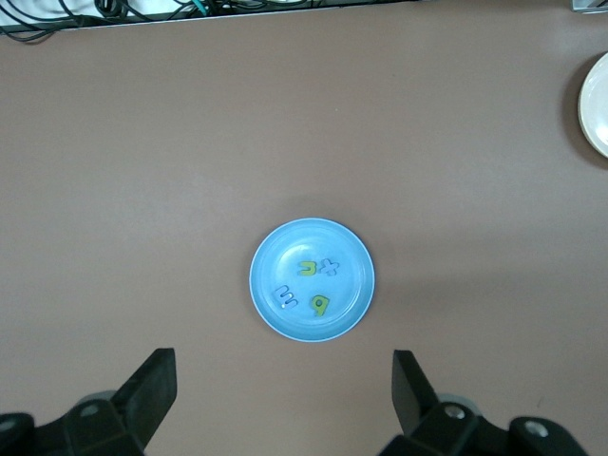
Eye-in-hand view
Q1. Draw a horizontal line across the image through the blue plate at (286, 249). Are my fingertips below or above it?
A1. Below

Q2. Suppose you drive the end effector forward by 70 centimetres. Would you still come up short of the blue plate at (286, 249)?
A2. No

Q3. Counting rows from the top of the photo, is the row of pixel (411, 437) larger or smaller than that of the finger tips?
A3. Larger

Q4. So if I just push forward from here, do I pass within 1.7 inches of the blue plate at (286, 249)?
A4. Yes

